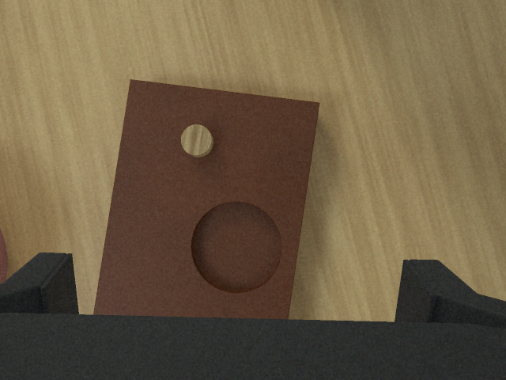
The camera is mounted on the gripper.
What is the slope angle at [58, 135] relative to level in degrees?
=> about 0°
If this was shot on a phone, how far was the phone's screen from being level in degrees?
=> about 3°
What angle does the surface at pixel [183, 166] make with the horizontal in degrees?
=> about 0°
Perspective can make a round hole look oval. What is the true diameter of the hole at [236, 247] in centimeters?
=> about 5 centimeters
